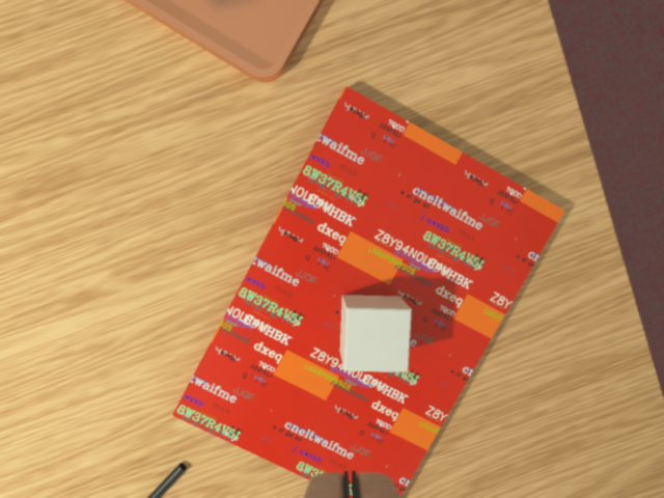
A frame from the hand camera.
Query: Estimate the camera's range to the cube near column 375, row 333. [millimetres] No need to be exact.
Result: about 270 millimetres
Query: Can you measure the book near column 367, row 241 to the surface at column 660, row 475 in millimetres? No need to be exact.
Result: about 287 millimetres
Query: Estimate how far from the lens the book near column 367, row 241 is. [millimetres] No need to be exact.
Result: about 303 millimetres
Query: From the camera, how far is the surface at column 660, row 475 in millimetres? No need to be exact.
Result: about 345 millimetres
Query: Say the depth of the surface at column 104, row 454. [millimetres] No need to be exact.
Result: about 321 millimetres
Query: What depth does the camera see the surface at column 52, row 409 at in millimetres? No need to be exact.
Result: about 315 millimetres
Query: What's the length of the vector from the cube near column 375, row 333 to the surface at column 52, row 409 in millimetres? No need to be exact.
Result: about 230 millimetres
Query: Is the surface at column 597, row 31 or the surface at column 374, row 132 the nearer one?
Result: the surface at column 374, row 132
